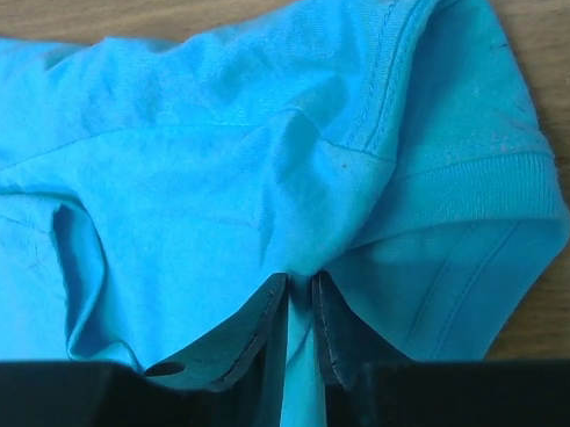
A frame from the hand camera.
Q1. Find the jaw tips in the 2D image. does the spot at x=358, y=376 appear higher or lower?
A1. The spot at x=358, y=376 is lower in the 2D image.

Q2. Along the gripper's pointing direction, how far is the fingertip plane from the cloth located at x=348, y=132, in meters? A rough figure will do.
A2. 0.02 m ahead.

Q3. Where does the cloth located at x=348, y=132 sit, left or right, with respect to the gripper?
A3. The cloth located at x=348, y=132? right.

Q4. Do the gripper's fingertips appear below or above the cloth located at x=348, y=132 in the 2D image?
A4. The gripper's fingertips appear below the cloth located at x=348, y=132 in the 2D image.

